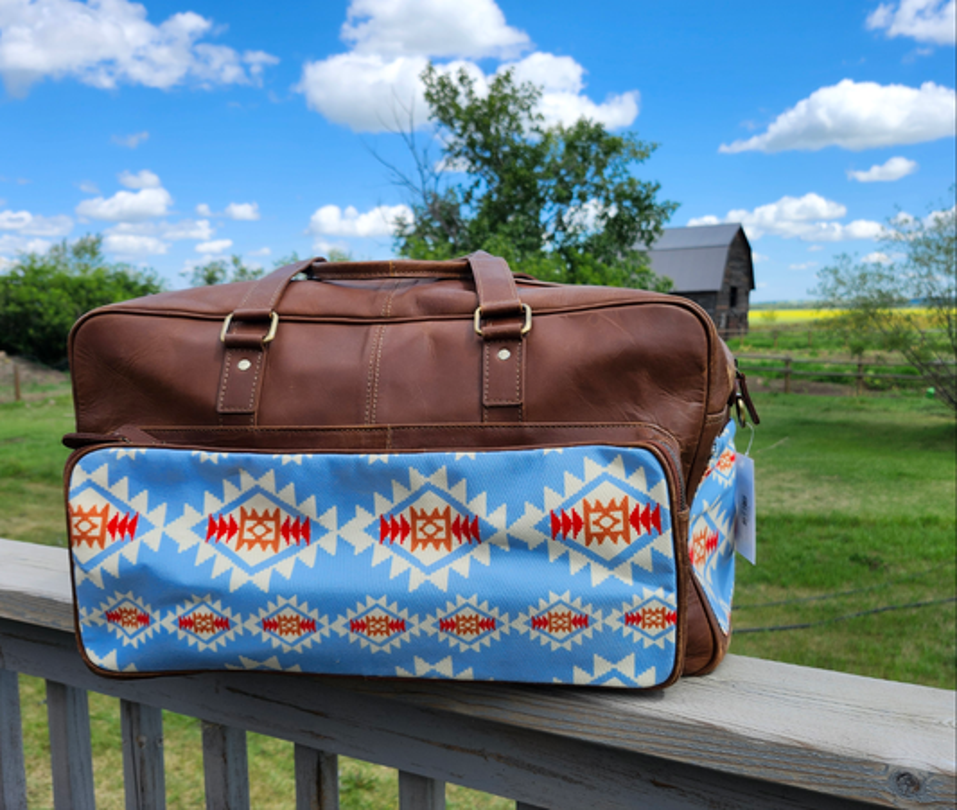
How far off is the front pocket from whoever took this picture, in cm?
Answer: 73.8
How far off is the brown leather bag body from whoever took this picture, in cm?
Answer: 77.5
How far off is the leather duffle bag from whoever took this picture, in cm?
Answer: 73.8
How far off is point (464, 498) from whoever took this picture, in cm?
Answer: 73.3
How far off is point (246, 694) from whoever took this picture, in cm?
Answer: 89.7
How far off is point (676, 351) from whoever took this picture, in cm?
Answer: 75.3
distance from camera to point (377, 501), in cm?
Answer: 74.6
